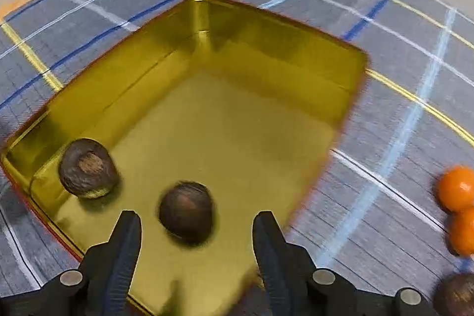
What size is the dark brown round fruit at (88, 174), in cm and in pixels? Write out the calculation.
Real size ≈ 4.1 cm
Endpoints: (72, 141), (99, 196)
Apparent size = √((99 - 72)² + (196 - 141)²) = 61 px
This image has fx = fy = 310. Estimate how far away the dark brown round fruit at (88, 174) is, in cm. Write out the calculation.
Distance = focal length × real size / apparent size = 310 × 4.1 / 61 = 20.8 cm
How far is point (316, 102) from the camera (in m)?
0.242
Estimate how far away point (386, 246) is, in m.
0.167
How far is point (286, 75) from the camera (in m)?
0.263
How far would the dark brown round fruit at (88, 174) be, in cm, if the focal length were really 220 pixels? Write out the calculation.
Distance = focal length × real size / apparent size = 220 × 4.1 / 61 = 14.8 cm
